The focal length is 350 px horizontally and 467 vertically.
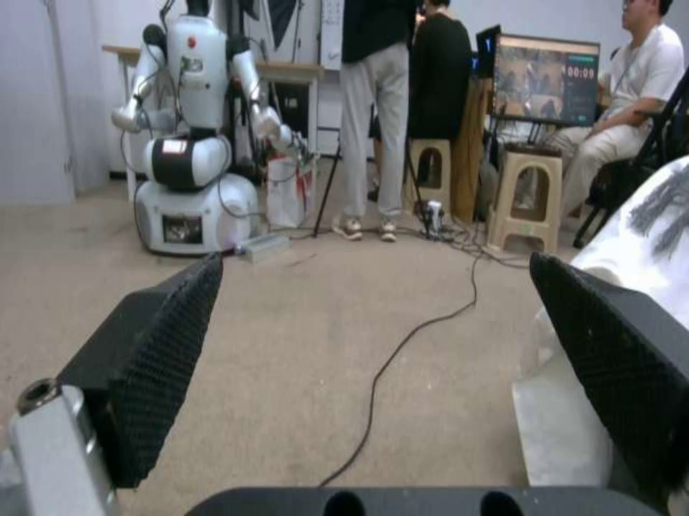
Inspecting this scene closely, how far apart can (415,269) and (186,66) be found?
1.163 m

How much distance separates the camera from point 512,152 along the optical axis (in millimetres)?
1820

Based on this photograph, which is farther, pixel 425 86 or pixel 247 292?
pixel 425 86

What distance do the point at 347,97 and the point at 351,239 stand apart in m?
0.544

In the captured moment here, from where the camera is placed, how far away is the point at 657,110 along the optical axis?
69.12 inches

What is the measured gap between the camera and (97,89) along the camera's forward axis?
7.470ft

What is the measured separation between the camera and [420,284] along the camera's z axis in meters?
1.513

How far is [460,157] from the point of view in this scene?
2.327 metres

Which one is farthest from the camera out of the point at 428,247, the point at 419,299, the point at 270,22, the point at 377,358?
the point at 270,22

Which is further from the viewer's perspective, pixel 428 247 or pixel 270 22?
pixel 270 22

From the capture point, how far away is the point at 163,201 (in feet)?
4.868

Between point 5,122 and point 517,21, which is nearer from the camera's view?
point 5,122

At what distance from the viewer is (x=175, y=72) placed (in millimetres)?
1400

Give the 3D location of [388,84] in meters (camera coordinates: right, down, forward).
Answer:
(0.191, -0.628, 1.691)

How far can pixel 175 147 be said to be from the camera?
139.2cm

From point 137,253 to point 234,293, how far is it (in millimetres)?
576

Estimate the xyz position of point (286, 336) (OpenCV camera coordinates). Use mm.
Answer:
(-201, 190, 1139)

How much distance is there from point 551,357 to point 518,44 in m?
1.516

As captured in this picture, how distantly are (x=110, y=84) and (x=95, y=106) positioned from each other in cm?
15.9

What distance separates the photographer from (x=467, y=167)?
2291 mm

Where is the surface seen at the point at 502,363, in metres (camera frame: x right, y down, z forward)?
(0.476, 0.246, 1.094)

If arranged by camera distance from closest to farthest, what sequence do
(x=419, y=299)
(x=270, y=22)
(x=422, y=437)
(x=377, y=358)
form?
(x=422, y=437), (x=377, y=358), (x=419, y=299), (x=270, y=22)

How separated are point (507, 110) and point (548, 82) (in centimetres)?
22.6
